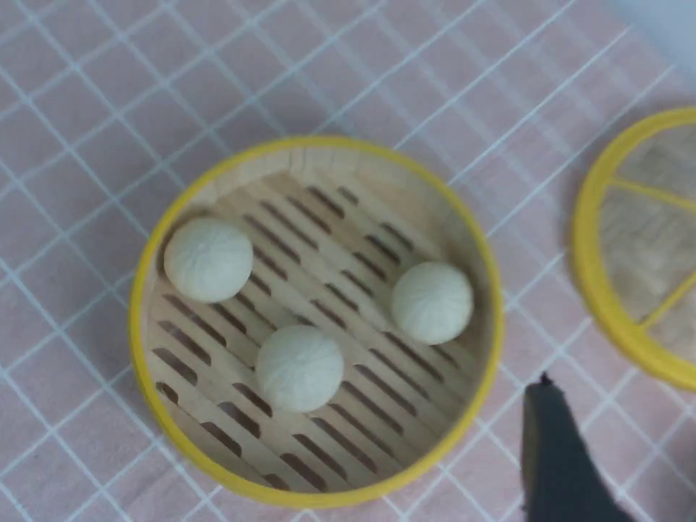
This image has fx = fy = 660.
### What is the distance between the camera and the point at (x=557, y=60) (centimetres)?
51.8

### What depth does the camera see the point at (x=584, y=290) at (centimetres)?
45.6

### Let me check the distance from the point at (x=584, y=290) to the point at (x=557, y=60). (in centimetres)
19.0

